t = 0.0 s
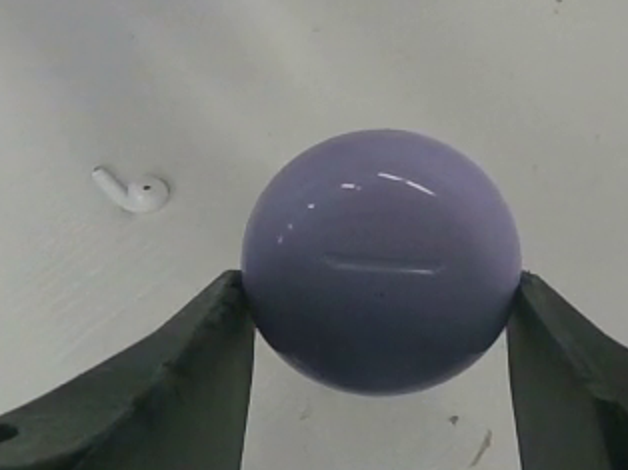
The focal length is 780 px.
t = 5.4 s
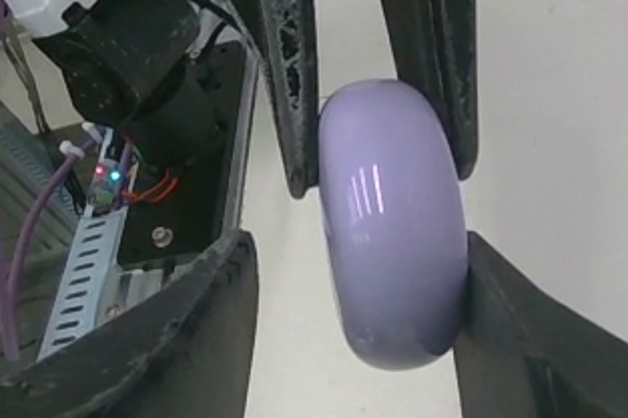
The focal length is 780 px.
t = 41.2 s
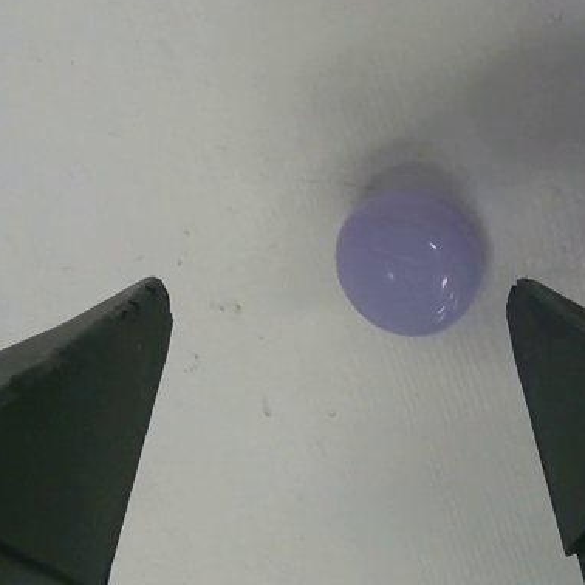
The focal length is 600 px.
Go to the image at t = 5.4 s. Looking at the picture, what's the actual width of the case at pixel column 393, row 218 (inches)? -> 0.8
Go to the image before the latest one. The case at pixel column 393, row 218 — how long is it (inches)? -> 1.8
